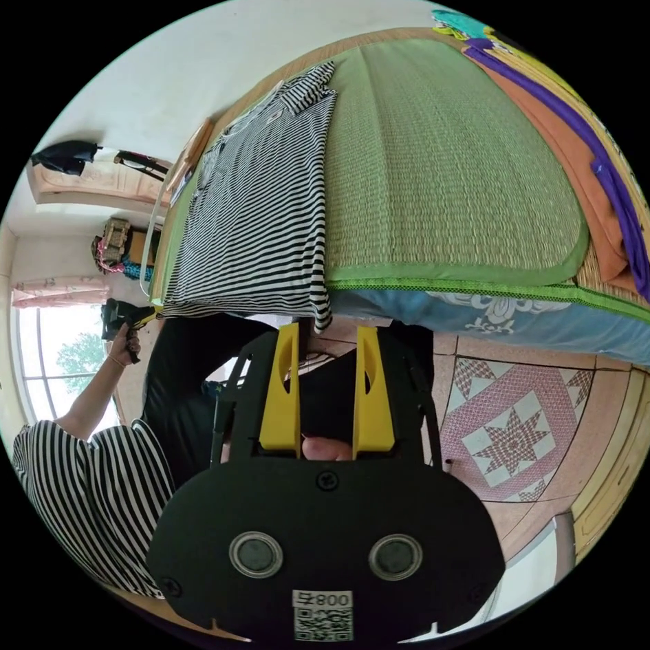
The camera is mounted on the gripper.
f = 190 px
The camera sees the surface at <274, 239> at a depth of 24.1 centimeters.
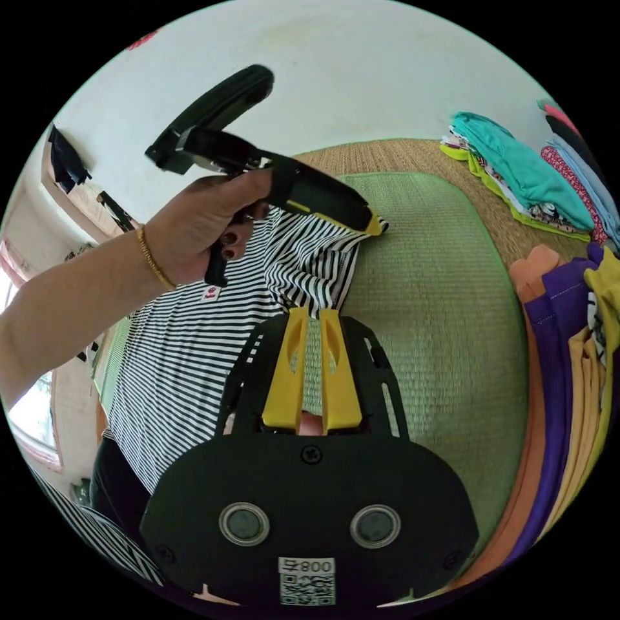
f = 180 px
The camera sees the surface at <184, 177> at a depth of 56.1 centimeters.
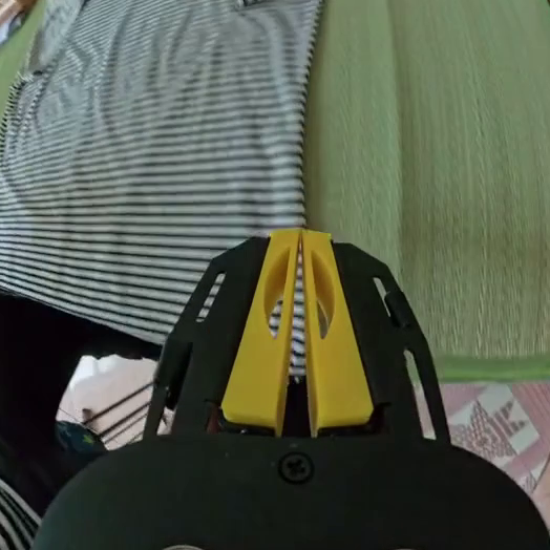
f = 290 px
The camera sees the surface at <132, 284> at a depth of 28.2 centimeters.
